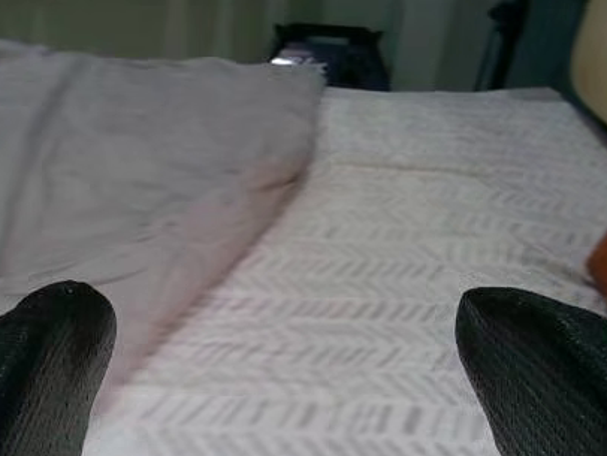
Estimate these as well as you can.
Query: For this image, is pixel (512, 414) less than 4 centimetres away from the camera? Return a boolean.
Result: False
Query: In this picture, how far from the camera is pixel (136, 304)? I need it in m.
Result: Around 0.527 metres.
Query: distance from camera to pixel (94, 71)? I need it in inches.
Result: 41.1 inches from the camera.
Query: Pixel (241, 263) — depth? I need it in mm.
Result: The depth is 643 millimetres.
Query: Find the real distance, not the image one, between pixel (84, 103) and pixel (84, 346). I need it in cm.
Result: The distance is about 91.0 centimetres.
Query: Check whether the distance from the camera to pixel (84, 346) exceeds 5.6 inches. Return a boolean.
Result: False
